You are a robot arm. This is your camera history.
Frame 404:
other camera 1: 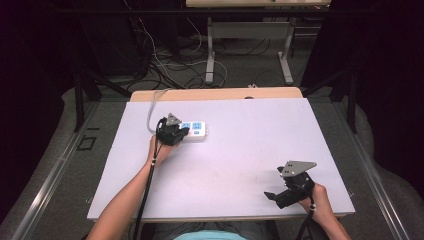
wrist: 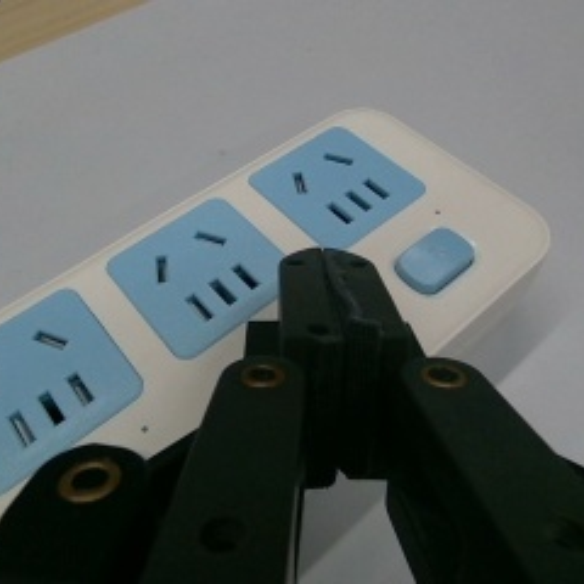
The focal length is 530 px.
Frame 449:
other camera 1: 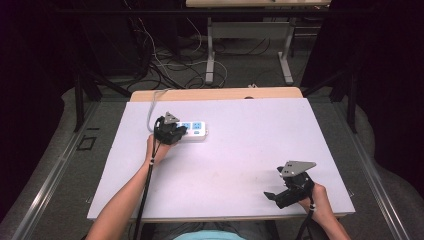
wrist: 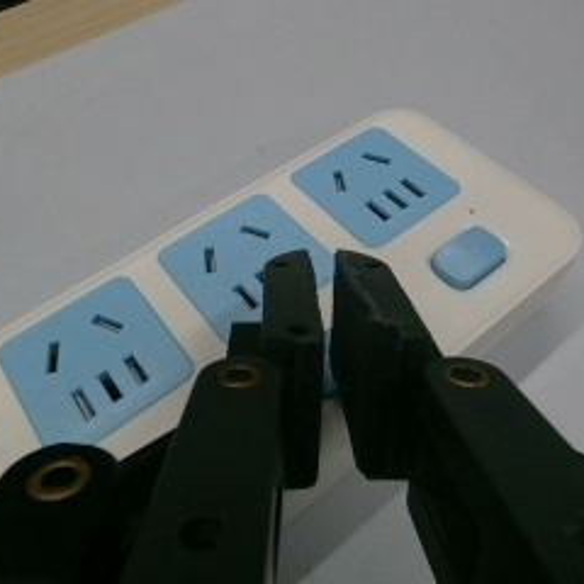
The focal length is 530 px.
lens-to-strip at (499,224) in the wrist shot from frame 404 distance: 0.127 m
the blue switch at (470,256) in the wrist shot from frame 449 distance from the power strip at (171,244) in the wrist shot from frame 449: 0.073 m
